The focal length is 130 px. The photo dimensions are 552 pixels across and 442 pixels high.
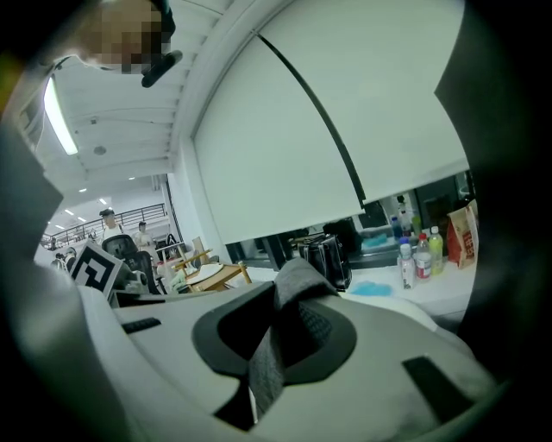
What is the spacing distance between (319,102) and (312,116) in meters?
0.089

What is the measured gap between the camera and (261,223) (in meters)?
1.054

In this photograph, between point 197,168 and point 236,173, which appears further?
point 197,168

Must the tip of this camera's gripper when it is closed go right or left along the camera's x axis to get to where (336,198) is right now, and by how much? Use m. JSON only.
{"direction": "right", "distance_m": 0.308}

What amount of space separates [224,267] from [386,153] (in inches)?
44.23

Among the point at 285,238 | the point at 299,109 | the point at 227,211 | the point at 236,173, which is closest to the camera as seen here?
the point at 299,109

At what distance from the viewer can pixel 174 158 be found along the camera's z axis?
2.009 m

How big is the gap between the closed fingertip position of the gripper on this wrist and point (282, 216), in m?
0.787

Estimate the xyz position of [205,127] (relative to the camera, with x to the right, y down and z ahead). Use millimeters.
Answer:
(-922, -1191, 1349)

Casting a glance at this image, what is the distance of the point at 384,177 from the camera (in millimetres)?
457

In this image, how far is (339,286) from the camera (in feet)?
1.959

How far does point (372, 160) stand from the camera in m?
0.470

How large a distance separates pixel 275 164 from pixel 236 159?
466 mm

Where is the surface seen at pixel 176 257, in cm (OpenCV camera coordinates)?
(-215.8, 81.0, 232.7)

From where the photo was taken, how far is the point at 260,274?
1.205 meters

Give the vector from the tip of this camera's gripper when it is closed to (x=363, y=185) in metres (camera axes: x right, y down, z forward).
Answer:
(0.402, -0.212, 0.419)

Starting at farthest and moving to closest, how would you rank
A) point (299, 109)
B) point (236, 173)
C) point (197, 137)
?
point (197, 137), point (236, 173), point (299, 109)

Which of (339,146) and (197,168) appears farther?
(197,168)

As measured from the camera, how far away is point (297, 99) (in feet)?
1.934

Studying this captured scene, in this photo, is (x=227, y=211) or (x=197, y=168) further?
(x=197, y=168)

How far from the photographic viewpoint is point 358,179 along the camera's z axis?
0.537 m

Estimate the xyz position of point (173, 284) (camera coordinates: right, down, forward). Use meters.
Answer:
(-1.335, 0.834, 1.320)

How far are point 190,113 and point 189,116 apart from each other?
0.049 metres

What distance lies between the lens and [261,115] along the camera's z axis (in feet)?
2.541

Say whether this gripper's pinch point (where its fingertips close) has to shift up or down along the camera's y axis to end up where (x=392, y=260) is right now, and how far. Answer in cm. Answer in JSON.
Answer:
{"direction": "down", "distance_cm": 16.8}

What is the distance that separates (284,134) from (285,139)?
35 millimetres

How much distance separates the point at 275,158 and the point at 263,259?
114.6 centimetres
